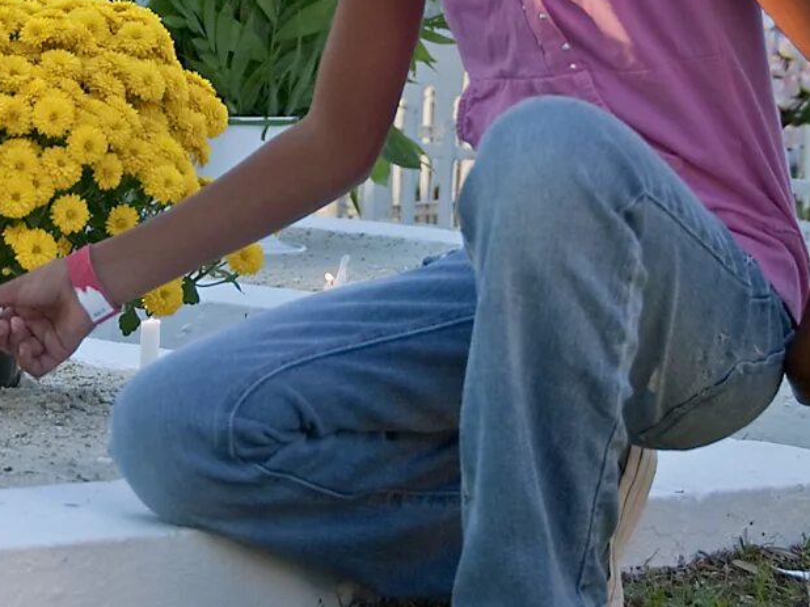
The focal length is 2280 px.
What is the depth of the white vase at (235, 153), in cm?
479.3
